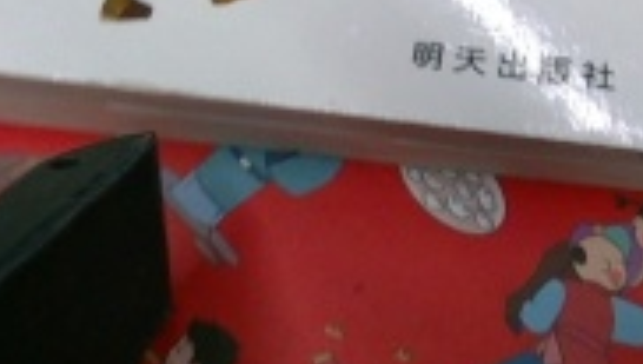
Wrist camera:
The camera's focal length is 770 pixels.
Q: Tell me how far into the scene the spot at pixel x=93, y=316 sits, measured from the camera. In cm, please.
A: 7.4
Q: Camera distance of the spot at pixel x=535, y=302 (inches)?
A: 3.7
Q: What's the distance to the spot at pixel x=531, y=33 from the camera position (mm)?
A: 93
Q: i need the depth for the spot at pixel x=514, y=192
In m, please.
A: 0.101
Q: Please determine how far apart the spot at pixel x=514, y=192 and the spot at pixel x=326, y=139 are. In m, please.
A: 0.026
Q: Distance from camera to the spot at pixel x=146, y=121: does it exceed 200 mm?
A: no
